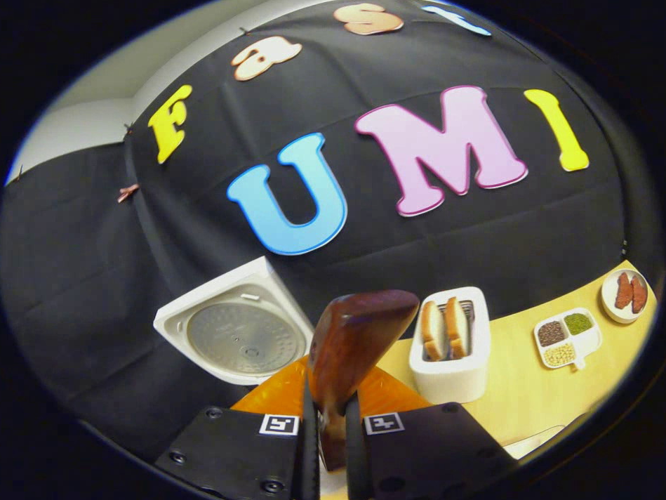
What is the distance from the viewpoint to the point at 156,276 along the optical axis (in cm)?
65.1

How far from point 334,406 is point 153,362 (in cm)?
86.6

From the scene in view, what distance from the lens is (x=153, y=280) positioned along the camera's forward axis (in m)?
0.64

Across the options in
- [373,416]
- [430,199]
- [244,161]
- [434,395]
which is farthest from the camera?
[244,161]

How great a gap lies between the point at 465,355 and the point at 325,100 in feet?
2.17

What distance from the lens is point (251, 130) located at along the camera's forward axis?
1.695ft

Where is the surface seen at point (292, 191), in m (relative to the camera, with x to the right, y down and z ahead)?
(-0.103, -0.170, 0.549)

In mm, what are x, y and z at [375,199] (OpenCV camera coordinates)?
(101, -137, 514)

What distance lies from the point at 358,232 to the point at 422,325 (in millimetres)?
305

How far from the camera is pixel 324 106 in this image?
45.4 cm

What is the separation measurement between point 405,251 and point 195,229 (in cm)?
61.9

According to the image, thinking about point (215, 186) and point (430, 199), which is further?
point (215, 186)

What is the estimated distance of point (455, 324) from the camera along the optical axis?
0.27m

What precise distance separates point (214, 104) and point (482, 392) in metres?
1.00

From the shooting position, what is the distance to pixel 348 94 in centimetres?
43.0

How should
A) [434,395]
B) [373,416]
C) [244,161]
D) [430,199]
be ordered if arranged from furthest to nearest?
[244,161]
[430,199]
[434,395]
[373,416]

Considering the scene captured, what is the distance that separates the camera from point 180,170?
0.54 metres

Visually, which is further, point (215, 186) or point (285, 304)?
point (215, 186)

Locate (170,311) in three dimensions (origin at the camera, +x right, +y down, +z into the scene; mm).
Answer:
(-239, 101, 256)

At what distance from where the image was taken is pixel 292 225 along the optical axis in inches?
22.71

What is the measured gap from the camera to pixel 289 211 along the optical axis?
22.41 inches

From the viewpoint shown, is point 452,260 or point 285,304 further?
point 452,260

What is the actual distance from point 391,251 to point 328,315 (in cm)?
50.0
